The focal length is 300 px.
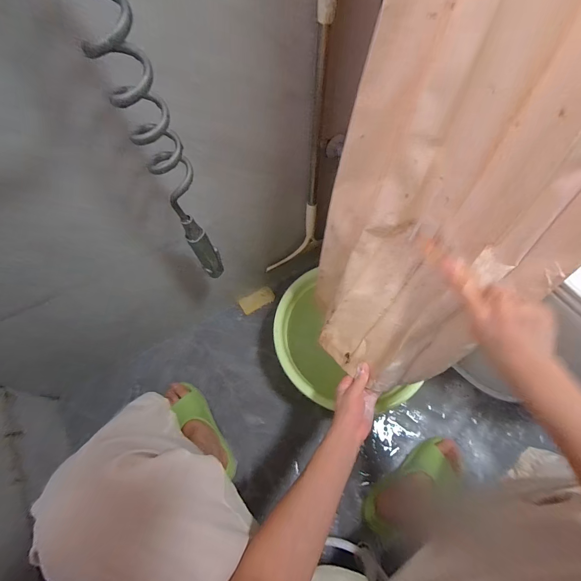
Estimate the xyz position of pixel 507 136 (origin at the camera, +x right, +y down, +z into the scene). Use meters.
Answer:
(0.229, -0.163, 0.322)

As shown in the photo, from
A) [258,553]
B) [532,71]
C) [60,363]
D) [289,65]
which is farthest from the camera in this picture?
[60,363]

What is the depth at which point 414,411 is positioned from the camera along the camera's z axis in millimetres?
755

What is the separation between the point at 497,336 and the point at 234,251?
542mm

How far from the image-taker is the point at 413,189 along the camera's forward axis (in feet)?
1.38

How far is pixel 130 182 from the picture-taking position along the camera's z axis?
44.6 centimetres

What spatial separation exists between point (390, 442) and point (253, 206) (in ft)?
2.07

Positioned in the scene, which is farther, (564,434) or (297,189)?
(297,189)

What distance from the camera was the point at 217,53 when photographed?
1.212 ft

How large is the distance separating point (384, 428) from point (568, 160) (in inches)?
25.90

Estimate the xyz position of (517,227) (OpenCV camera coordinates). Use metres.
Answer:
(0.259, -0.072, 0.348)

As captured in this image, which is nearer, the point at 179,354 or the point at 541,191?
the point at 541,191

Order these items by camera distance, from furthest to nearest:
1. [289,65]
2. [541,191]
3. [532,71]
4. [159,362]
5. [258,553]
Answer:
[159,362] → [289,65] → [258,553] → [541,191] → [532,71]

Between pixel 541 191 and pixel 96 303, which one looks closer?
pixel 541 191

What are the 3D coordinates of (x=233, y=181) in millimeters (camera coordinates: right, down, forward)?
(-105, -200, 563)

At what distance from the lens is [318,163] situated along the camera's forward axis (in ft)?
1.90

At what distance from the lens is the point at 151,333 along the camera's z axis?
0.76 meters

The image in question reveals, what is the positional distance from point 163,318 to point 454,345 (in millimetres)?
650

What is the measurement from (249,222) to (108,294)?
336mm

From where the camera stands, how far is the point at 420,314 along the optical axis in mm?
474

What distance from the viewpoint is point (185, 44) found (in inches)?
13.36

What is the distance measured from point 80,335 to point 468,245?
735 millimetres

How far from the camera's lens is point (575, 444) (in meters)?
0.31
